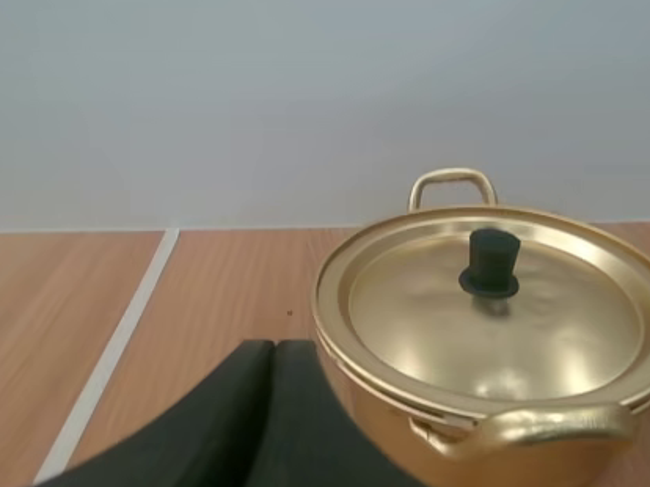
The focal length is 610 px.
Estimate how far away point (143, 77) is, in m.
0.448
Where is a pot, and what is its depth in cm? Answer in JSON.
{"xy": [500, 341], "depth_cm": 25.3}
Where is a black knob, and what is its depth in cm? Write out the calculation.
Pixel: (490, 278)
Endpoints: (489, 228), (489, 297)
Apparent size = 297 - 228 = 69 px
Real size ≈ 3.1 cm
Distance = focal length * real size / apparent size = 610 * 3.1 / 69 = 27.4 cm
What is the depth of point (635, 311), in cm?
27.6
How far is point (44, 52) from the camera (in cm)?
44.0
